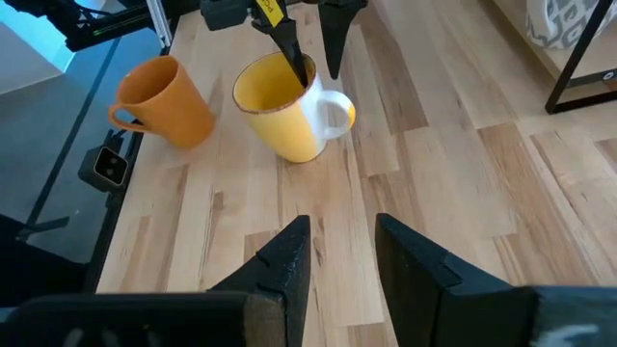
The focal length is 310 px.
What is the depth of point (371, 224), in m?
0.310
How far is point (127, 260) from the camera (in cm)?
36.4
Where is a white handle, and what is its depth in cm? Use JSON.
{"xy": [543, 24], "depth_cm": 28.2}
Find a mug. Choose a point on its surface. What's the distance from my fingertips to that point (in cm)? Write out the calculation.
Where the fingertips would meet: pixel (344, 227), depth ≈ 10.9 cm
Mug: pixel (266, 87), depth ≈ 33.5 cm
Forward = object depth − fingertip depth = 33.5 − 10.9 = 22.6 cm
Right of the fingertips ≈ -6.1 cm
Down from the fingertips ≈ -11.1 cm
Distance = √(forward² + right² + down²) = √(22.6² + (-6.1)² + (-11.1)²) = 25.9 cm
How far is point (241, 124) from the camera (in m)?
0.438
